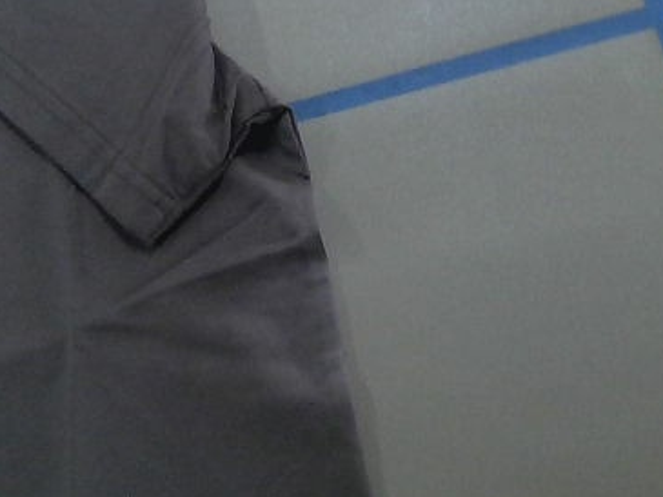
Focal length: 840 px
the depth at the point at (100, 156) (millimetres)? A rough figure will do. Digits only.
356
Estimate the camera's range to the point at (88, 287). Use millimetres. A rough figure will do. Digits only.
340
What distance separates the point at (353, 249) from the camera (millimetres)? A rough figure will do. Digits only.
334
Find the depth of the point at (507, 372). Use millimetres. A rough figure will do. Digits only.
312
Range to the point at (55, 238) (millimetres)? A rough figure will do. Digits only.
348
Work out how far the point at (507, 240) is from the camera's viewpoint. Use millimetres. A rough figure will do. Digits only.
327
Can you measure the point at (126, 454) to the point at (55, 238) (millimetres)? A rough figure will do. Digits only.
97
